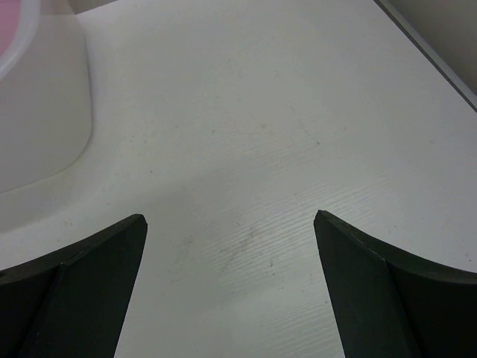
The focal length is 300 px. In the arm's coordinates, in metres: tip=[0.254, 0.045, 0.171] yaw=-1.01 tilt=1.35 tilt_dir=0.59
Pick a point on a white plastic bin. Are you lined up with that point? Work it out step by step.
White plastic bin: pixel (45, 101)
Going straight down, the gripper lands at: (257, 272)
Error right in the picture ≈ -0.188 m
Error up in the picture ≈ 0.148 m
Picture right, in the arm's axes = (cos(yaw), sin(yaw)) = (cos(-1.01), sin(-1.01)) = (0.532, -0.847)
Picture up, in the arm's axes = (-sin(yaw), cos(yaw)) = (0.847, 0.532)
Move = error right × picture right + error up × picture up = -0.188 × (0.532, -0.847) + 0.148 × (0.847, 0.532) = (0.025, 0.238) m
Target = tip + move = (0.254, 0.045) + (0.025, 0.238) = (0.279, 0.283) m
Distance to move = √(0.025² + 0.238²) = 0.239 m
Lined up (within 0.02 m)? 0.239 ≥ 0.02, so no
